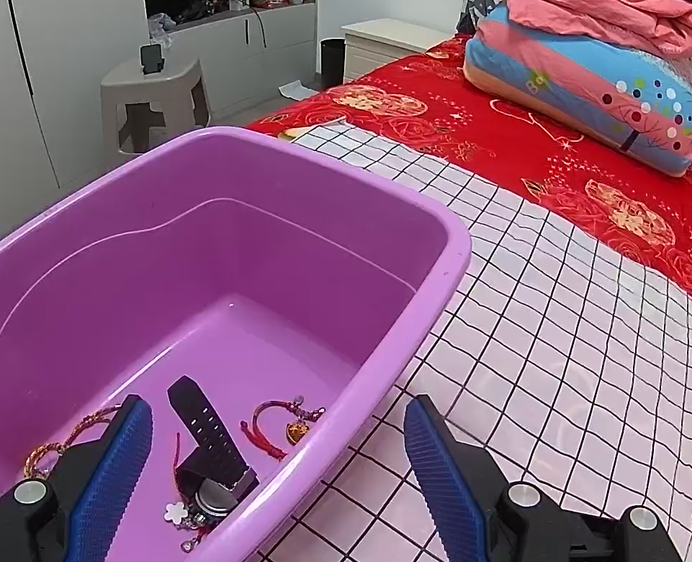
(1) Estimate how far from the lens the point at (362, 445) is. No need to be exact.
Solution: 35 cm.
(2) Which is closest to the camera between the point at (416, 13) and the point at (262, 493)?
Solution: The point at (262, 493).
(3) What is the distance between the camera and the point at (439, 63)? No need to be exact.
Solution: 118 cm.
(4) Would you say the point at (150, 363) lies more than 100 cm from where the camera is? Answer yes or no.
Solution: No.
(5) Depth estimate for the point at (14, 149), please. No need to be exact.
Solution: 112 cm.
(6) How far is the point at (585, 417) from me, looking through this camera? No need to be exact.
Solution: 40 cm.
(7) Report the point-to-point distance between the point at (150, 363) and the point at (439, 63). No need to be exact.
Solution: 117 cm.
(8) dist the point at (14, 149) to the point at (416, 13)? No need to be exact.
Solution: 178 cm.
